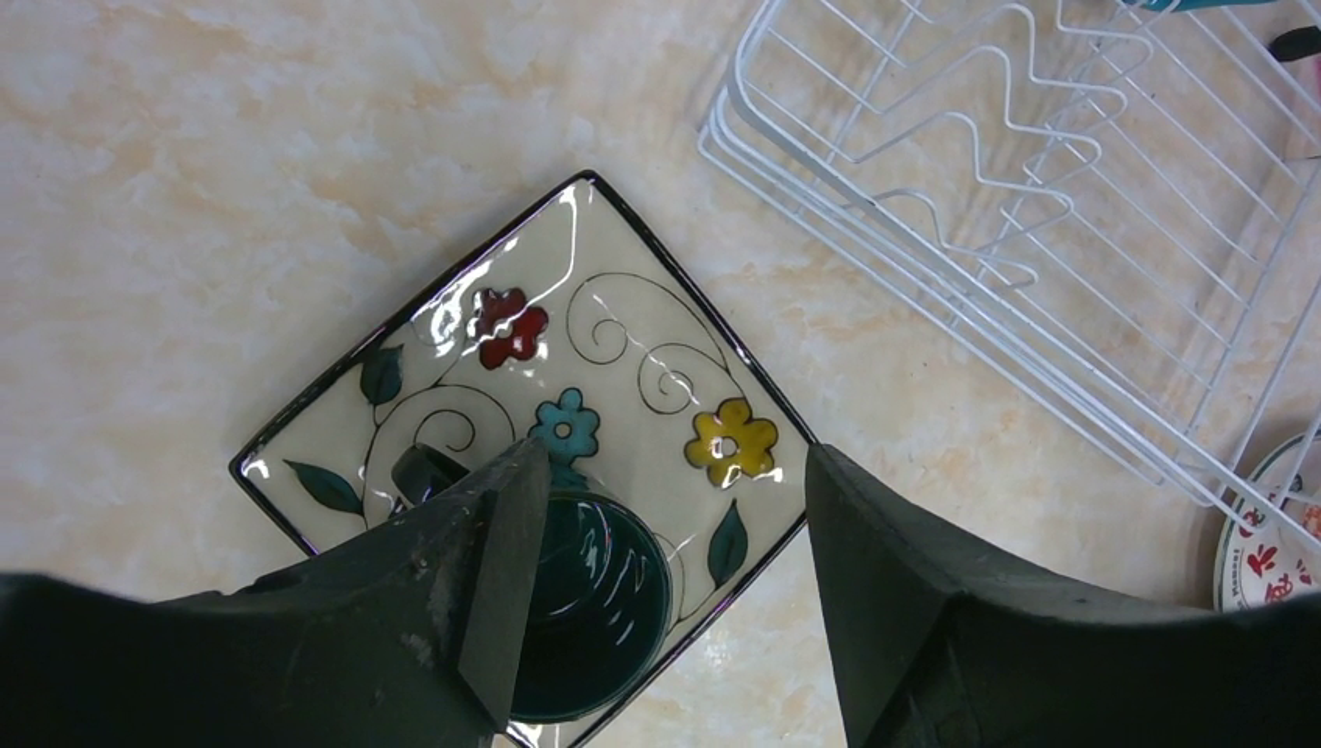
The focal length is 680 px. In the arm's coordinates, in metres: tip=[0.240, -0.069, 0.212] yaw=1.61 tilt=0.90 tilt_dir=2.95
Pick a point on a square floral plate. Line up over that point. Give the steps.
Square floral plate: pixel (566, 343)
Going straight down, the gripper lands at: (563, 410)
Offset right in the image ≈ 0.001 m
Offset up in the image ≈ 0.033 m
Image right, in the arm's axes = (cos(yaw), sin(yaw)) = (cos(1.61), sin(1.61)) = (-0.039, 0.999)
Image up, in the arm's axes = (-sin(yaw), cos(yaw)) = (-0.999, -0.039)
Move = offset right × image right + offset up × image up = 0.001 × (-0.039, 0.999) + 0.033 × (-0.999, -0.039) = (-0.033, 0.000) m
Target = tip + move = (0.240, -0.069) + (-0.033, 0.000) = (0.207, -0.069) m
Length of the move = √((-0.033)² + 0.000²) = 0.033 m
Lined up before the move (within 0.02 m)? 0.033 ≥ 0.02, so no
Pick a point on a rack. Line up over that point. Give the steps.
Rack: pixel (1038, 155)
Going straight down, the gripper lands at: (563, 410)
Offset right in the image ≈ 0.288 m
Offset up in the image ≈ 0.152 m
Image right, in the arm's axes = (cos(yaw), sin(yaw)) = (cos(1.61), sin(1.61)) = (-0.039, 0.999)
Image up, in the arm's axes = (-sin(yaw), cos(yaw)) = (-0.999, -0.039)
Move = offset right × image right + offset up × image up = 0.288 × (-0.039, 0.999) + 0.152 × (-0.999, -0.039) = (-0.163, 0.282) m
Target = tip + move = (0.240, -0.069) + (-0.163, 0.282) = (0.077, 0.213) m
Length of the move = √((-0.163)² + 0.282²) = 0.326 m
Lined up before the move (within 0.02 m)? 0.326 ≥ 0.02, so no
